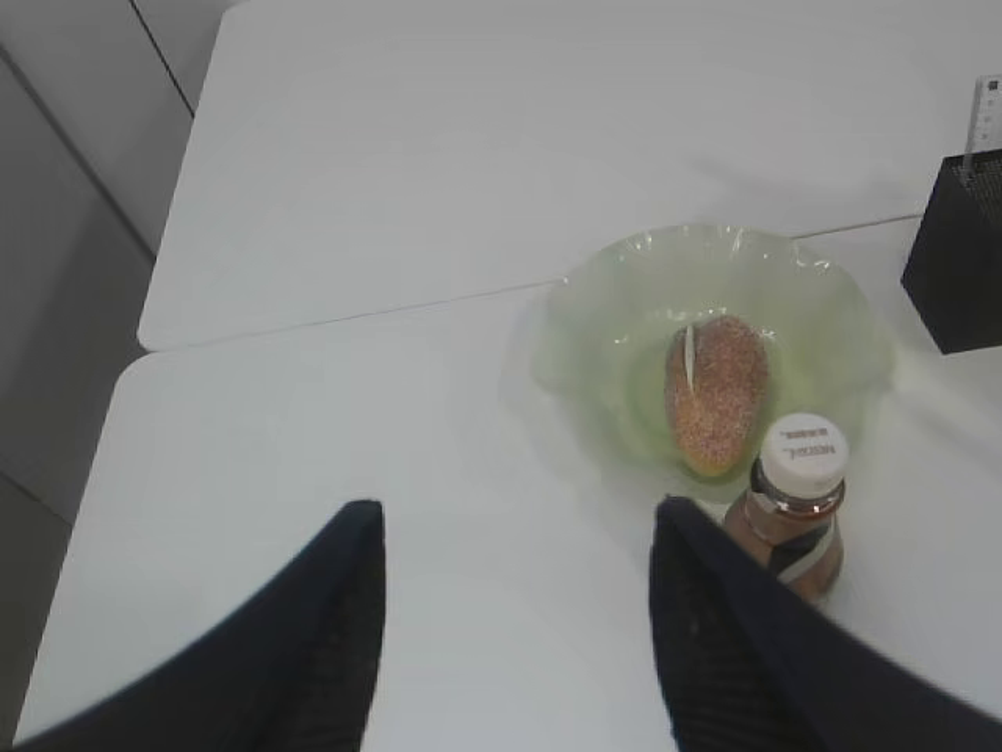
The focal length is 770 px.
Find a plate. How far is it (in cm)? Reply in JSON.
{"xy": [663, 281], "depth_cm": 56.4}
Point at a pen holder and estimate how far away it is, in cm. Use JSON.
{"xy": [951, 281], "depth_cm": 49.6}
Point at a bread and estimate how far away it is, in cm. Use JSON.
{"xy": [714, 414], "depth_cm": 45.5}
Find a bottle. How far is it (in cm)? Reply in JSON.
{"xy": [780, 520], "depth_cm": 32.7}
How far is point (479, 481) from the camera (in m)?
0.511
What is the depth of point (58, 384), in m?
1.126
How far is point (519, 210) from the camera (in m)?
0.682
